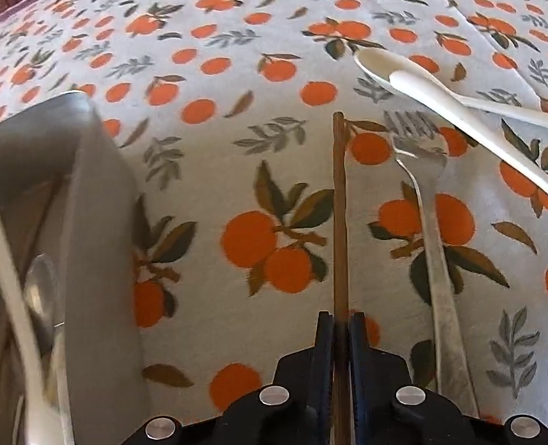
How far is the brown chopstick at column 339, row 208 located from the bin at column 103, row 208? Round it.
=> 10 cm
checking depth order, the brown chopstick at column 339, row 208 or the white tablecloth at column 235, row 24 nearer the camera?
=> the brown chopstick
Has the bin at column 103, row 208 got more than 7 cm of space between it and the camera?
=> yes
